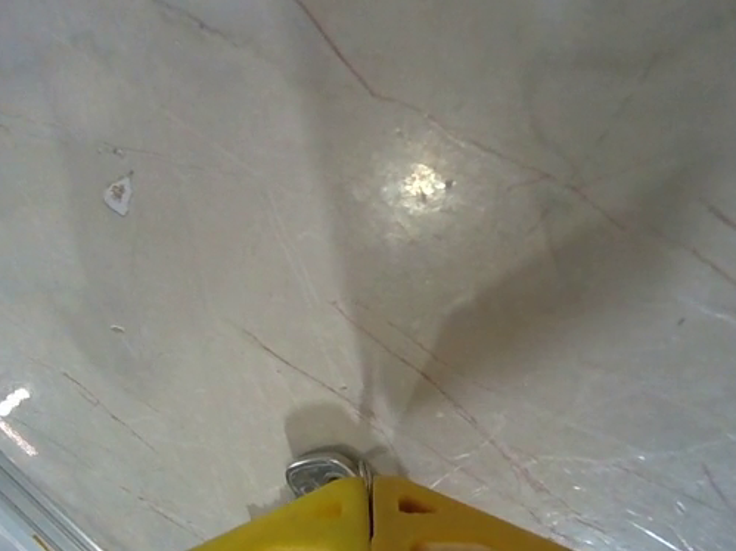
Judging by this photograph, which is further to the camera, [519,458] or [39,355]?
[39,355]

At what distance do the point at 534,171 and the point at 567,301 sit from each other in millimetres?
15

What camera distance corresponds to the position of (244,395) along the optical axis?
10.8cm

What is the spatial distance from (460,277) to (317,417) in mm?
43

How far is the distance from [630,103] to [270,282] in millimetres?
55

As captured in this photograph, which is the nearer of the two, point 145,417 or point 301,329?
point 301,329

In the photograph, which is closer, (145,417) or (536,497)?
(536,497)

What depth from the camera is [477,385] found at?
3.05 inches

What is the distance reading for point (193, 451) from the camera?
0.427 feet

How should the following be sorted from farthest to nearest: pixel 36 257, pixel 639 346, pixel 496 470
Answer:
pixel 36 257, pixel 496 470, pixel 639 346

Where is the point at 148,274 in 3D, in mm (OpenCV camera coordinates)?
(-40, 0, 105)

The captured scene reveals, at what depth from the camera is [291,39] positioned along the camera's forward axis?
6.7cm

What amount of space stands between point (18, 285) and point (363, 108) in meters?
0.110

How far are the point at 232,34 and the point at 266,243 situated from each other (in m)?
0.029

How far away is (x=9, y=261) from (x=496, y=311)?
116mm

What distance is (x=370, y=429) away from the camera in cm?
9.3

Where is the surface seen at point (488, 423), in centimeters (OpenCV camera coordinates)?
(1.7, 2.1, 8.0)

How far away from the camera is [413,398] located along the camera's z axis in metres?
0.085

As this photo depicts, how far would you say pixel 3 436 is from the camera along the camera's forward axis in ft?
0.663

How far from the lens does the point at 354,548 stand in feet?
0.223

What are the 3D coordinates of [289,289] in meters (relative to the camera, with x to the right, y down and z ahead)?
(-0.012, 0.002, 0.087)

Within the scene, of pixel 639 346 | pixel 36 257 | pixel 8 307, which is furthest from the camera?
pixel 8 307

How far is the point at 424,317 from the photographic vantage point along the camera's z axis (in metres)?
0.077
